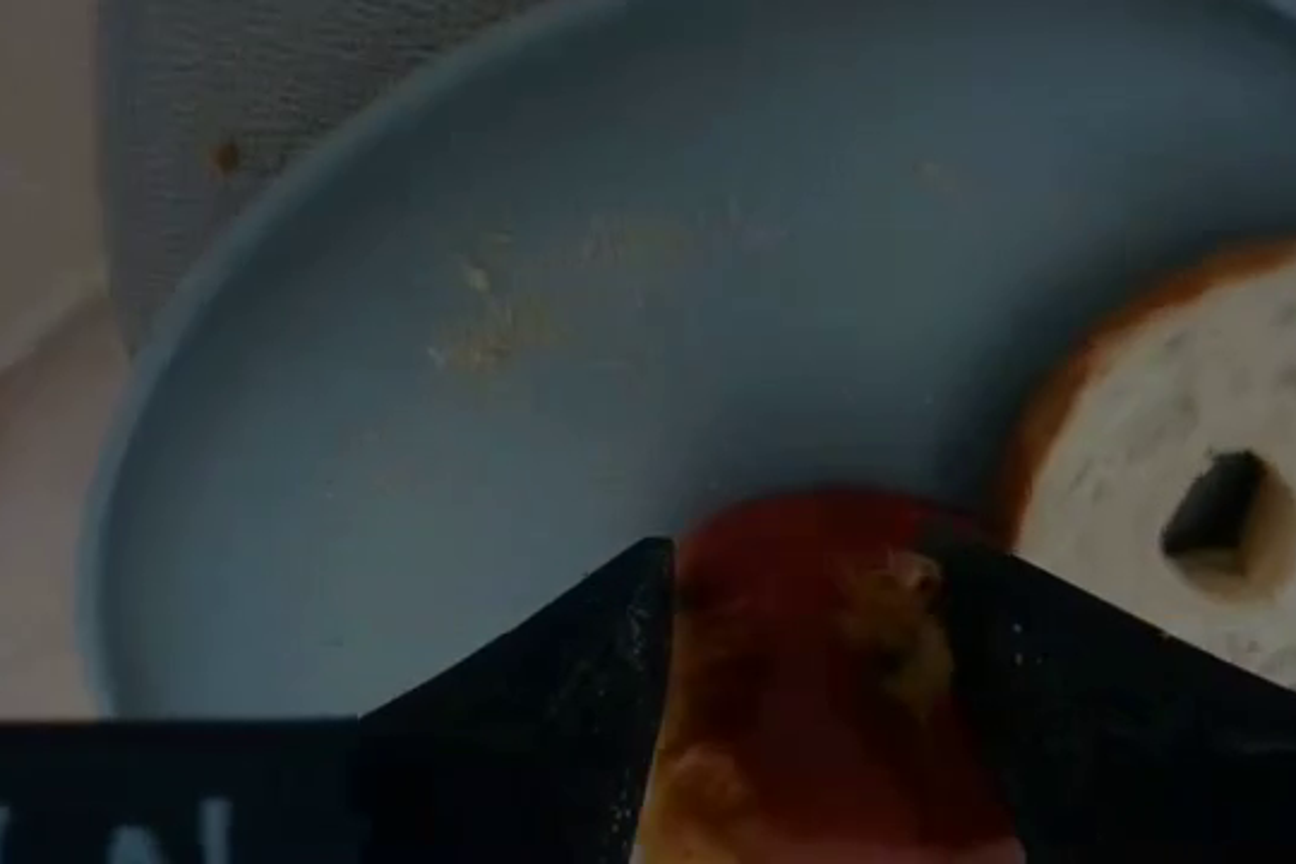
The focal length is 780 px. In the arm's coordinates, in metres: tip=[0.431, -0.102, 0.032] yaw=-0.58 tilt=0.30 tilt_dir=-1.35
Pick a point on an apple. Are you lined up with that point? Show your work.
Apple: pixel (800, 637)
Spot straight below the gripper: (819, 575)
Gap right in the image ≈ -0.004 m
Gap up in the image ≈ -0.004 m
Image right, in the arm's axes = (cos(yaw), sin(yaw)) = (cos(-0.58), sin(-0.58)) = (0.836, -0.548)
Image up, in the arm's axes = (-sin(yaw), cos(yaw)) = (0.548, 0.836)
Move = gap right * image right + gap up * image up = -0.004 * (0.836, -0.548) + (-0.004) * (0.548, 0.836) = (-0.006, -0.001) m
New position = tip + move = (0.431, -0.102) + (-0.006, -0.001) = (0.425, -0.103) m
Length of the move = sqrt((-0.006)^2 + (-0.001)^2) = 0.006 m
Lined up (within 0.02 m)? 0.006 < 0.02, so yes
